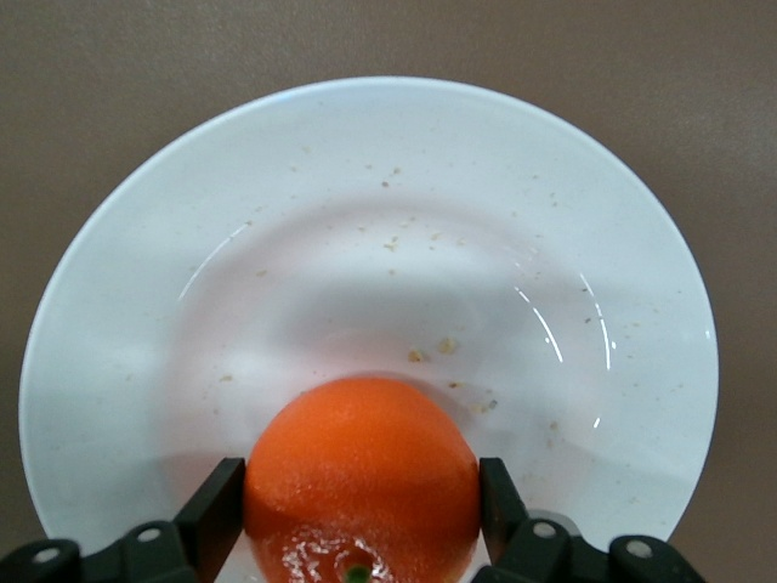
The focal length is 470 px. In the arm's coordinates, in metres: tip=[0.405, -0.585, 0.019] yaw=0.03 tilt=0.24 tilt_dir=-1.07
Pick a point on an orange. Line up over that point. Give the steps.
Orange: pixel (358, 468)
Spot straight below the gripper: (362, 474)
Gap right in the image ≈ -0.002 m
Gap up in the image ≈ 0.023 m
Image right, in the arm's axes = (cos(yaw), sin(yaw)) = (cos(0.03), sin(0.03)) = (1.000, 0.030)
Image up, in the arm's axes = (-sin(yaw), cos(yaw)) = (-0.030, 1.000)
Move = gap right * image right + gap up * image up = -0.002 * (1.000, 0.030) + 0.023 * (-0.030, 1.000) = (-0.003, 0.023) m
Goal = tip + move = (0.405, -0.585) + (-0.003, 0.023) = (0.402, -0.562) m
Length of the move = sqrt((-0.003)^2 + 0.023^2) = 0.023 m
Lined up before the move (within 0.02 m)? 0.023 >= 0.02, so no
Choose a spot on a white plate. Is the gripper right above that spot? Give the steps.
White plate: pixel (366, 208)
Spot straight below the gripper: (362, 474)
Gap right in the image ≈ 0.005 m
Gap up in the image ≈ 0.090 m
Image right, in the arm's axes = (cos(yaw), sin(yaw)) = (cos(0.03), sin(0.03)) = (1.000, 0.030)
Image up, in the arm's axes = (-sin(yaw), cos(yaw)) = (-0.030, 1.000)
Move = gap right * image right + gap up * image up = 0.005 * (1.000, 0.030) + 0.090 * (-0.030, 1.000) = (0.002, 0.090) m
Goal = tip + move = (0.405, -0.585) + (0.002, 0.090) = (0.407, -0.495) m
Length of the move = sqrt(0.002^2 + 0.090^2) = 0.090 m
Lined up (within 0.02 m)? 0.090 >= 0.02, so no
